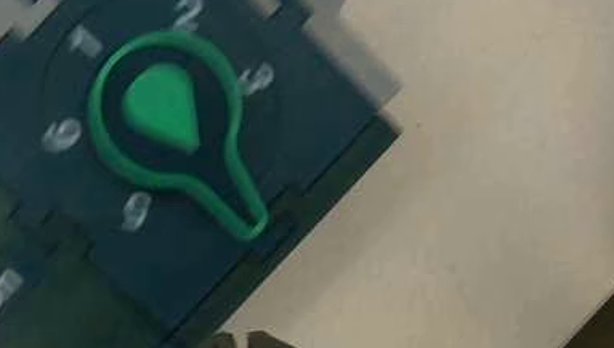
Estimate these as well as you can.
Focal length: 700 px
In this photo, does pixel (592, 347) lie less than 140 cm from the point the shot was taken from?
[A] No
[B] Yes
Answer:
[B] Yes
